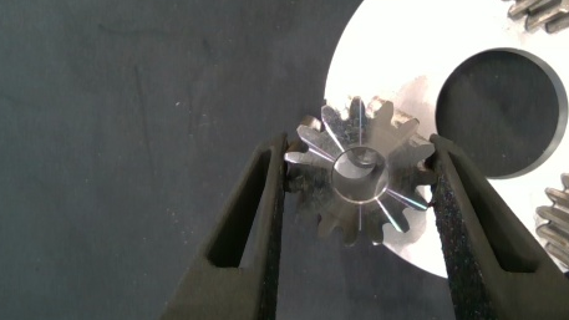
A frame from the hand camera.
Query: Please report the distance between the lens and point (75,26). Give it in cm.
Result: 18.0 cm
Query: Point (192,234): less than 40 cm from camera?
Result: Yes
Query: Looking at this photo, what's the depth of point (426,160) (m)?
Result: 0.117 m
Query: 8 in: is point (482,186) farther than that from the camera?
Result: No
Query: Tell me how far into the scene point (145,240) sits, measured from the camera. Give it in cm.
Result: 18.7 cm
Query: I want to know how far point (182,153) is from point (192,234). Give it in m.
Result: 0.036 m
